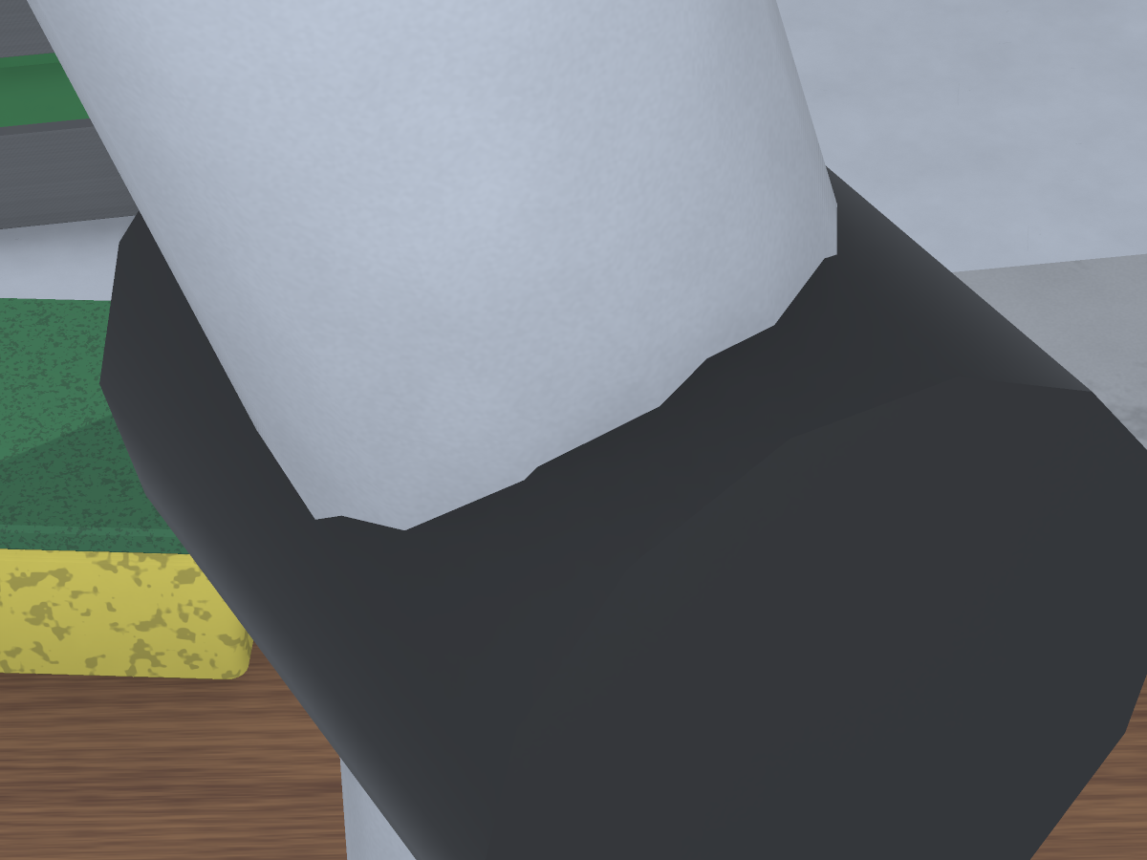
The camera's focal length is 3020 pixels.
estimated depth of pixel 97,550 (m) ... 0.56
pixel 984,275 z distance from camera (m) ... 0.69
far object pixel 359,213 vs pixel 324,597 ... pixel 324,597
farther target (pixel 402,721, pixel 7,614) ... pixel 7,614
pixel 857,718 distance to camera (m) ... 0.32
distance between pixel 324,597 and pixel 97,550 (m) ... 0.25
